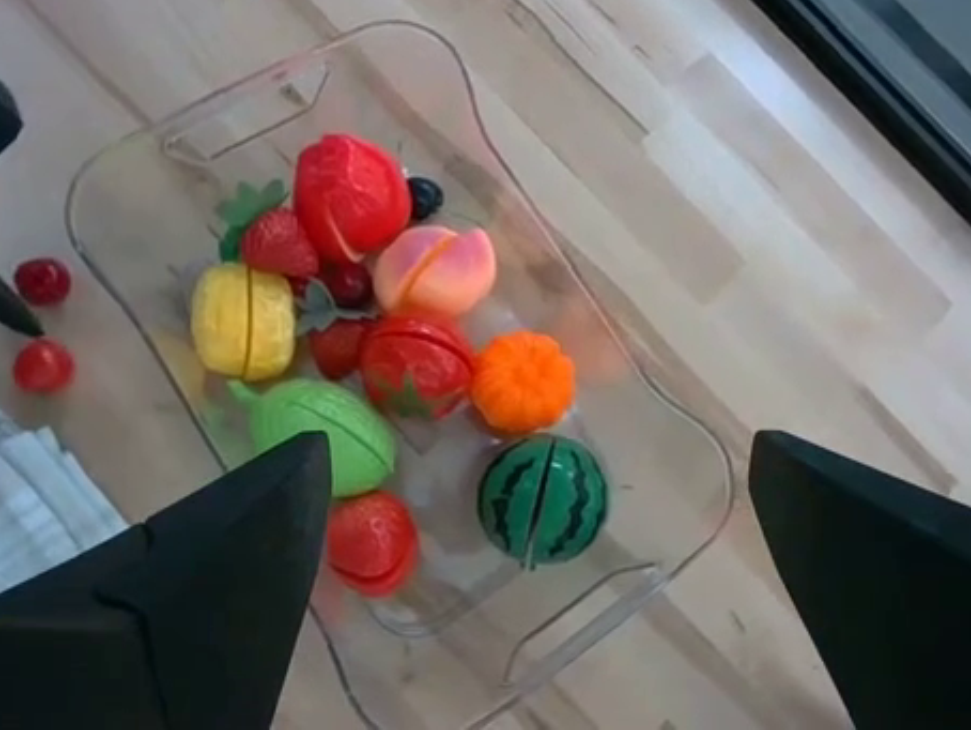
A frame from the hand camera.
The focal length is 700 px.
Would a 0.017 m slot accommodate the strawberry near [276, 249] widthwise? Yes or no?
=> no
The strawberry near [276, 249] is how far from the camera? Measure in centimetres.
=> 31.9 cm
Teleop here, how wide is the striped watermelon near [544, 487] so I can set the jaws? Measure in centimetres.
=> 5.9 cm
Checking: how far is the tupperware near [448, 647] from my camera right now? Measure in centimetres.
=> 34.4 cm
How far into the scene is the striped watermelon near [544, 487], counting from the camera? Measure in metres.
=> 0.307 m
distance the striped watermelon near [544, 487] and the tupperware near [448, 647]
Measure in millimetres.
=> 105 mm
